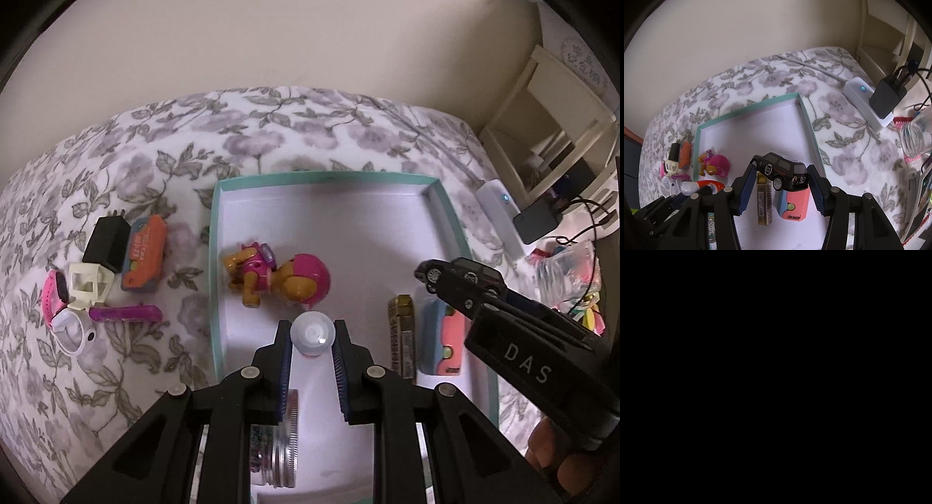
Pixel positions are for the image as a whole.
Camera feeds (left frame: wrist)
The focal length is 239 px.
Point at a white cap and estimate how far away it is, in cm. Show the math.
Position in the image: (313, 334)
Endpoints: (291, 339), (334, 328)
Span in pixels = √((334 − 291)² + (339 − 328)²) = 44 px
Actual span ≈ 1.9 cm
Distance = focal length × actual span / span in pixels = 239 × 1.9 / 44 = 10.3 cm
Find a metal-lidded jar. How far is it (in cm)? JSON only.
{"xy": [277, 454], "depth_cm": 9.3}
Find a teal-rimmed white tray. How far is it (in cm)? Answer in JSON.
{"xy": [217, 248], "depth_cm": 18.0}
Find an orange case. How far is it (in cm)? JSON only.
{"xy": [143, 252], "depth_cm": 17.1}
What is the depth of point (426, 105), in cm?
34.8
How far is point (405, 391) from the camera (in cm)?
6.7
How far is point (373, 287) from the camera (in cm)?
20.1
